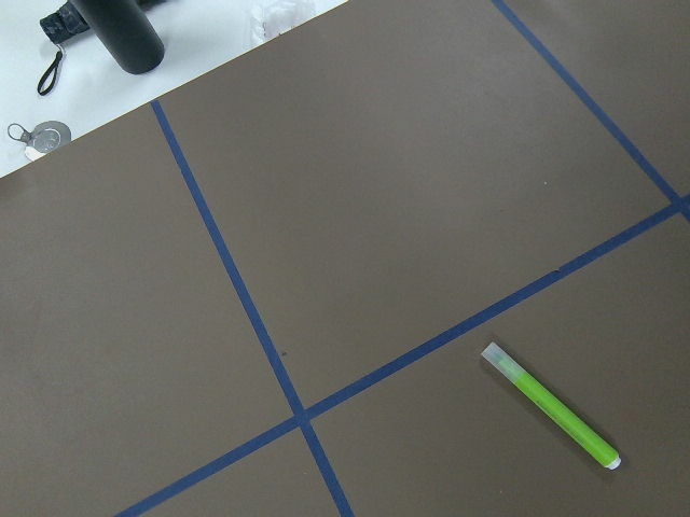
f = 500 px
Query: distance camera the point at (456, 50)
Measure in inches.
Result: About 22 inches.
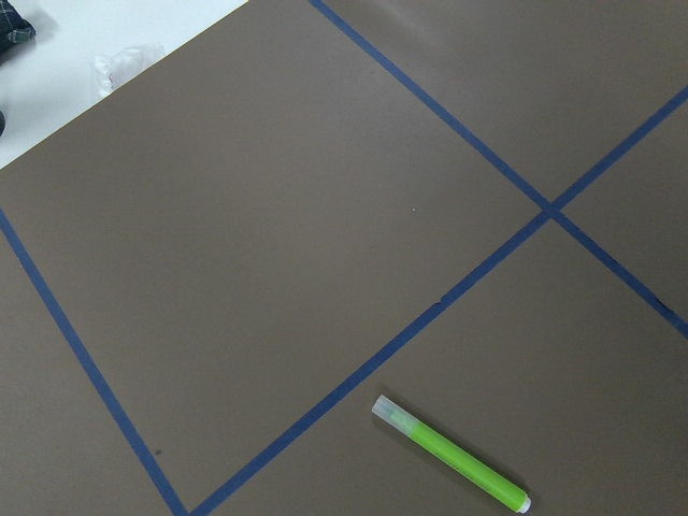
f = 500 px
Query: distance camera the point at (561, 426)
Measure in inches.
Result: About 15 inches.
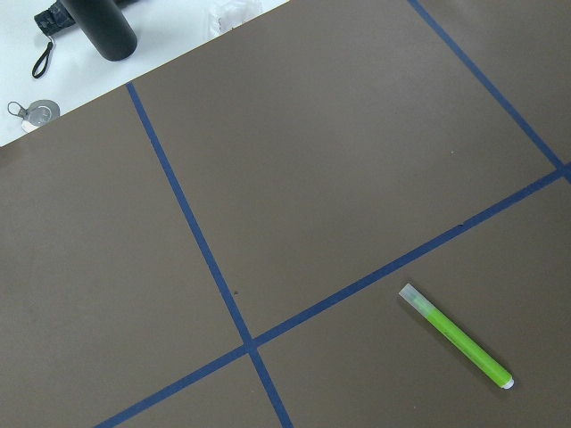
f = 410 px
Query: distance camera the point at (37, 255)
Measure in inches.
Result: About 20 inches.
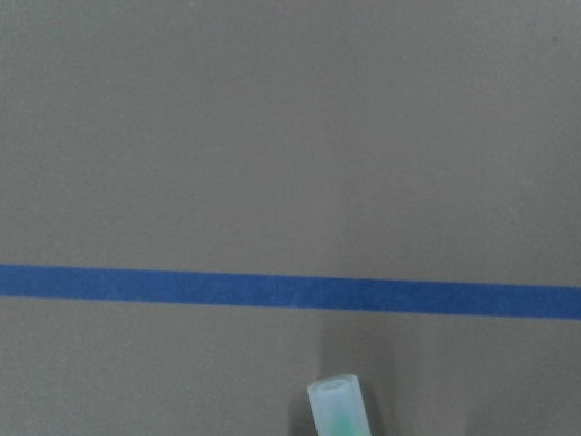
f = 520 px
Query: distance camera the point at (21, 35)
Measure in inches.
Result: About 7 inches.
